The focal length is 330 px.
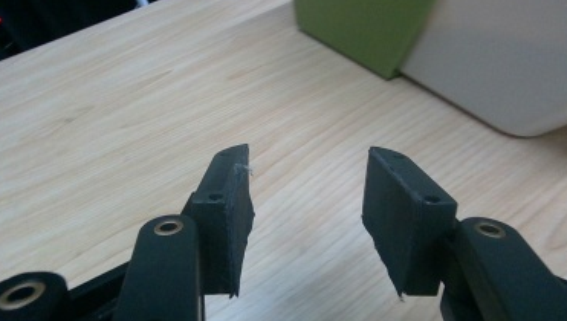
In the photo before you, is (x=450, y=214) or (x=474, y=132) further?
(x=474, y=132)

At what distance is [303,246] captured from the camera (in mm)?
159

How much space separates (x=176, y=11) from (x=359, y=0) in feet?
0.85

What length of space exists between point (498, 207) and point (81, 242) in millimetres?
219

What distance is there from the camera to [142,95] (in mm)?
278

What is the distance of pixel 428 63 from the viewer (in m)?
0.20

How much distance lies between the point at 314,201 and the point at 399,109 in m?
0.09

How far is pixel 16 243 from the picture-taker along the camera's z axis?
0.19 metres

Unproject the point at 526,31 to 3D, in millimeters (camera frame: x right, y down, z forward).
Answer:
(105, -56, 145)

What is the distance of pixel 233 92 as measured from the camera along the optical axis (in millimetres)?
257

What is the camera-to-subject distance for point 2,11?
1.07 m

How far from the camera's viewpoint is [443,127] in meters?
0.19

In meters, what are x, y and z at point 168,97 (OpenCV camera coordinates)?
(-0.093, -0.052, 0.268)

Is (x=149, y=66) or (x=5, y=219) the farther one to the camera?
(x=149, y=66)

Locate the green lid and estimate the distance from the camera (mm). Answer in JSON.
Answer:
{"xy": [362, 17], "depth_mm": 220}

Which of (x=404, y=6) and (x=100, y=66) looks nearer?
(x=404, y=6)

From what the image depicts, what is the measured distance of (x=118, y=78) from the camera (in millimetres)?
305

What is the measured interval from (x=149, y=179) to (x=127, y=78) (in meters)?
0.14
